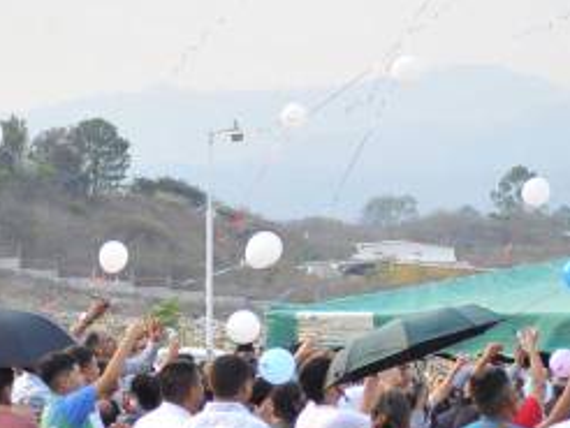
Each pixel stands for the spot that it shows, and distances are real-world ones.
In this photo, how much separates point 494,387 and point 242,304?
6413 cm

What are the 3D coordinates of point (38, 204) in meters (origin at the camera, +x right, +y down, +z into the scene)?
(-10.68, -0.41, 77.25)

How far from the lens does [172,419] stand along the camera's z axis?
23.5 feet

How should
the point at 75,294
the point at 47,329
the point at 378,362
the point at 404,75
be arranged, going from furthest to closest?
the point at 75,294 → the point at 404,75 → the point at 47,329 → the point at 378,362

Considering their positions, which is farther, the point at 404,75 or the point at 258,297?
the point at 258,297

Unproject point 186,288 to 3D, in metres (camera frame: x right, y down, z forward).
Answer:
(-4.01, 3.02, 72.51)

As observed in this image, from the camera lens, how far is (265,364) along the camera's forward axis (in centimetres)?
1010

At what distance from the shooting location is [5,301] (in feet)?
216

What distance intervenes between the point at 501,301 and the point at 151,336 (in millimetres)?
4824

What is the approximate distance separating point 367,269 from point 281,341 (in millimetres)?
36842

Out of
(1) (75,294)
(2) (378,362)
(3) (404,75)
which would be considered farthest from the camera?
(1) (75,294)

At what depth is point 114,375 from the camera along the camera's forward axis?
25.8 ft

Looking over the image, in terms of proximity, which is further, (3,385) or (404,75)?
(404,75)

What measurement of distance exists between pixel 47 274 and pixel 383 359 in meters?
64.9

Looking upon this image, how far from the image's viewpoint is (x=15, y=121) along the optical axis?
7819 centimetres

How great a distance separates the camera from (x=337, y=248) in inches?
2730

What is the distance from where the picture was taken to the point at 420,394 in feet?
25.7

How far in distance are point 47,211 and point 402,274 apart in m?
38.6

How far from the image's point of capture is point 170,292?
7153 cm

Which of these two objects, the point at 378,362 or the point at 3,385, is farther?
the point at 3,385

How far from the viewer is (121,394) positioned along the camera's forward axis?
10649 mm

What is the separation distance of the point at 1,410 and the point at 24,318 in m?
0.46

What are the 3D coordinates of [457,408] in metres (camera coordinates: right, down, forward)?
(0.99, 1.11, 10.13)
